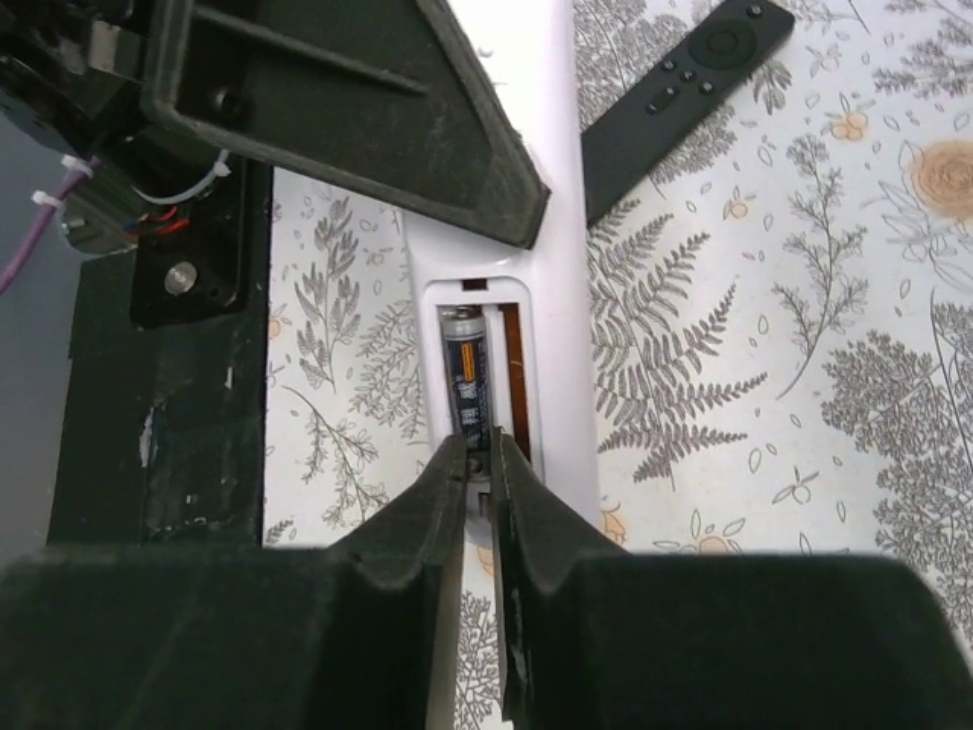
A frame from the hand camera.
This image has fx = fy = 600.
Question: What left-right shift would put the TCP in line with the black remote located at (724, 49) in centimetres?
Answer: The left/right gap between the gripper fingers and the black remote located at (724, 49) measures 12cm to the right.

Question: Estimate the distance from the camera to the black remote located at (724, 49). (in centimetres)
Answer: The black remote located at (724, 49) is at a depth of 29cm.

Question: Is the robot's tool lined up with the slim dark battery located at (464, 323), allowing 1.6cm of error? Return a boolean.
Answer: false

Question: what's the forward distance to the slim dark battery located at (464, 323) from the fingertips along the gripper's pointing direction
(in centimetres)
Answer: Along the gripper's pointing direction, the slim dark battery located at (464, 323) lies ahead of the fingertips by 2cm.

